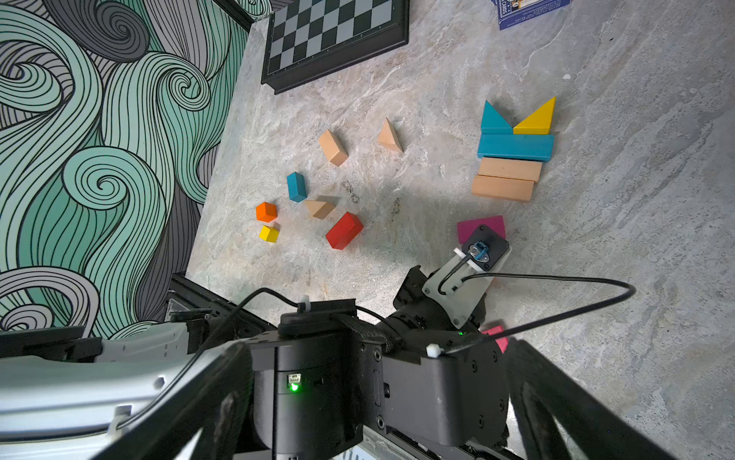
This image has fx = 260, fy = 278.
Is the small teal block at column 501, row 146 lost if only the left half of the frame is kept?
yes

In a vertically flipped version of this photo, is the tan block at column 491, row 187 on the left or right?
right

